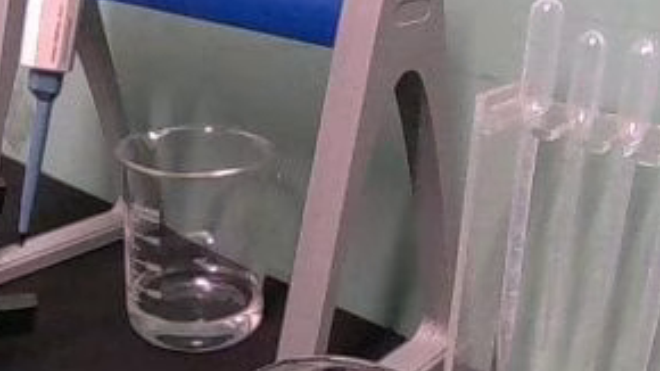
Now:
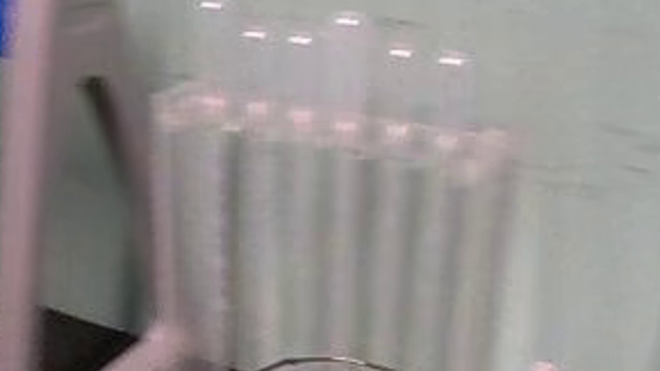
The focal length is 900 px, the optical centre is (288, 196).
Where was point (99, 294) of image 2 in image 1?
[367, 289]
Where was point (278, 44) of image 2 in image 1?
[619, 53]
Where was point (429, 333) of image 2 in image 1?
out of view
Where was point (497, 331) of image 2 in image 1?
out of view
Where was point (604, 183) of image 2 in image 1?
out of view
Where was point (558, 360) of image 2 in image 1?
out of view
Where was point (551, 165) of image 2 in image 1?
out of view
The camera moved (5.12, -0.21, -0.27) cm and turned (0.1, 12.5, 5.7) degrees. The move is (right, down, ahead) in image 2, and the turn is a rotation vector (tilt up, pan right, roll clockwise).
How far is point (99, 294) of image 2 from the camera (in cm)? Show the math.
Match in image 1: (367, 289)
Lens distortion: small
Without the rotation = (367, 289) rotated by (-0.1, -12.5, -5.7) degrees = (179, 292)
Disparity in x = 179 - 99 = 80 px
Pixels from centre = 179 - 288 = -109 px
Depth = (focal length × move right - pixels from centre × move ahead) / disparity = (900 × 5.12 - (-109) × (-0.27)) / 80 = (4608 - 29.43) / 80 = 4578.57 / 80 = 57.2 cm
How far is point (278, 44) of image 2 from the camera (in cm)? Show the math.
Match in image 1: (619, 53)
Lens distortion: small
Without the rotation = (619, 53) rotated by (-0.1, -12.5, -5.7) degrees = (395, 41)
Disparity in x = 395 - 278 = 117 px
Pixels from centre = 395 - 288 = 107 px
Depth = (focal length × move right - pixels from centre × move ahead) / disparity = (900 × 5.12 - 107 × (-0.27)) / 117 = (4608 - (-28.89)) / 117 = 4636.89 / 117 = 39.6 cm
